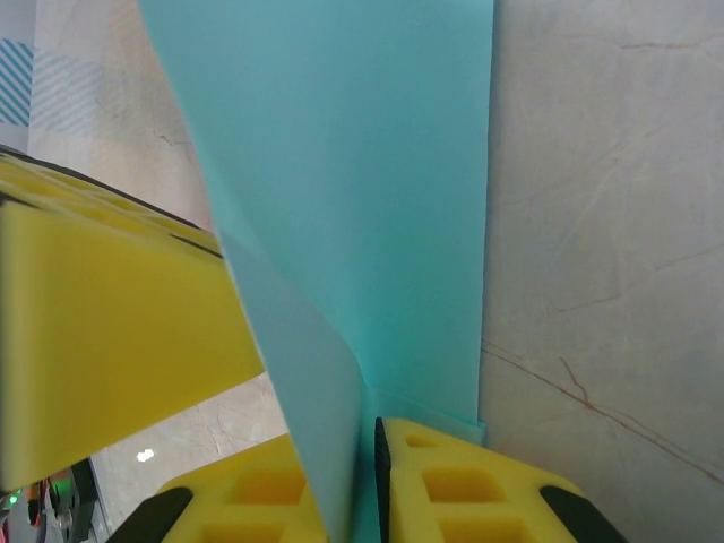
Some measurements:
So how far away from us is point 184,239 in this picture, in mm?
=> approx. 80 mm
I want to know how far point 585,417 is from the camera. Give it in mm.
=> approx. 71 mm
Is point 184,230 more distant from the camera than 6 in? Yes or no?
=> no
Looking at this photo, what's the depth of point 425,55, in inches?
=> approx. 3.7 in
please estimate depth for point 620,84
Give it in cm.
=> approx. 6.6 cm
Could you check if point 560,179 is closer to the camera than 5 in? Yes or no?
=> yes
